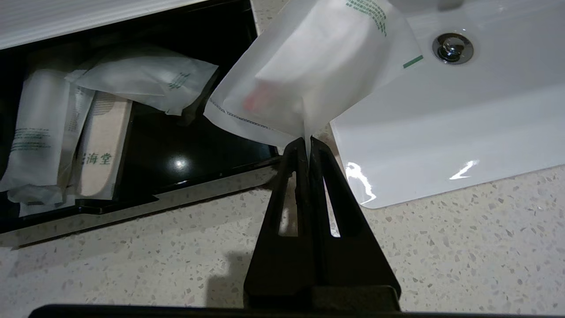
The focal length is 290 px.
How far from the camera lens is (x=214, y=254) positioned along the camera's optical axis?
0.208m

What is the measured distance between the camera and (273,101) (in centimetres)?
13.1

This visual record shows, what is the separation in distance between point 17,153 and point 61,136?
2.6 centimetres

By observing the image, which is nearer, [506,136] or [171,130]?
[171,130]

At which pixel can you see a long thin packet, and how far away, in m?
[37, 133], 0.194 m

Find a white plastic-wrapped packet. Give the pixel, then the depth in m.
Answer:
(318, 66), 0.125 m

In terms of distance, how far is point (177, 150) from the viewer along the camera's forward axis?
9.25 inches

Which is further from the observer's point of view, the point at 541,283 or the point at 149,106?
the point at 149,106

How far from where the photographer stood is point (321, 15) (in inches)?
4.98

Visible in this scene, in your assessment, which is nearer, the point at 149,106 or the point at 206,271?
the point at 206,271

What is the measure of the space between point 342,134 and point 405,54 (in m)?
0.242

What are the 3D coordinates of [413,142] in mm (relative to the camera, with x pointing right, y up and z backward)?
(171, 27, -375)

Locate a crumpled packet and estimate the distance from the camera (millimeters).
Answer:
(145,77), 222 millimeters

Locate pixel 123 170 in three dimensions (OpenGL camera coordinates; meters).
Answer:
(-0.126, -0.005, -0.225)

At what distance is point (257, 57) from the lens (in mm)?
133

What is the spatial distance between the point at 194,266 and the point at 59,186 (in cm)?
10.6

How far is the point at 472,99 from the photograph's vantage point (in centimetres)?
39.5

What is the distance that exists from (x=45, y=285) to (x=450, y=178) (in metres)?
0.408

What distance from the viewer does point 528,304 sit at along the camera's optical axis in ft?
0.598

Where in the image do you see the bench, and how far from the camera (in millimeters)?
(442, 247), 198 millimeters

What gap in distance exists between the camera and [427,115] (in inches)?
15.38
